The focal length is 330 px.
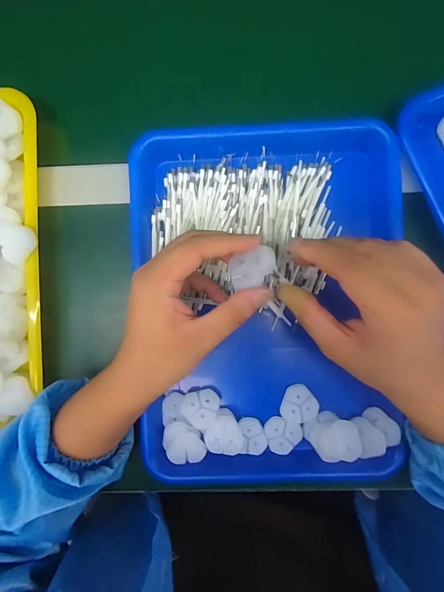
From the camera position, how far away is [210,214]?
0.31 metres

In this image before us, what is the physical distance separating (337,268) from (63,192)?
0.934ft

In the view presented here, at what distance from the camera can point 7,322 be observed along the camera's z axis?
0.31 meters

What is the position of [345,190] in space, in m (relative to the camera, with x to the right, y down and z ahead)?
(0.121, -0.102, 0.319)

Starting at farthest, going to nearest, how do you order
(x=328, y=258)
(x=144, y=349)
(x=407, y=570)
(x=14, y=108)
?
1. (x=14, y=108)
2. (x=407, y=570)
3. (x=144, y=349)
4. (x=328, y=258)

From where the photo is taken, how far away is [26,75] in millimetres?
1062

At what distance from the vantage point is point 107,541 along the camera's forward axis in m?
0.30

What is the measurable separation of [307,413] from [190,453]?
0.392 feet

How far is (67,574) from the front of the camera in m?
0.25

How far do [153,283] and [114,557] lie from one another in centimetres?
23.9

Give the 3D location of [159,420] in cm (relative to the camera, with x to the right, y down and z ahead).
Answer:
(-6.2, 12.2, 32.3)

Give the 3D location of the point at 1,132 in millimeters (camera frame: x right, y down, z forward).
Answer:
(-212, -156, 314)

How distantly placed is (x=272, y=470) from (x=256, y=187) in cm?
28.1

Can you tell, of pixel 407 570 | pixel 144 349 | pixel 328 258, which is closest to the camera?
pixel 328 258

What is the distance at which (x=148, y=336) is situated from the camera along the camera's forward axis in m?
0.23

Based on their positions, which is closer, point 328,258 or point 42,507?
point 328,258

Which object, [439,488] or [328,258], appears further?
[439,488]

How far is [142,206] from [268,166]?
0.13 meters

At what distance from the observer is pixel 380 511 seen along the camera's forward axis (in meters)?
0.34

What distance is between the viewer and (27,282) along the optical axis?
0.31 m

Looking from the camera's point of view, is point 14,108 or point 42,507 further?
point 14,108

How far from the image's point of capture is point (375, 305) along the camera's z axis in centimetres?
21.0

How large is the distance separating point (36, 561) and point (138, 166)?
0.34m
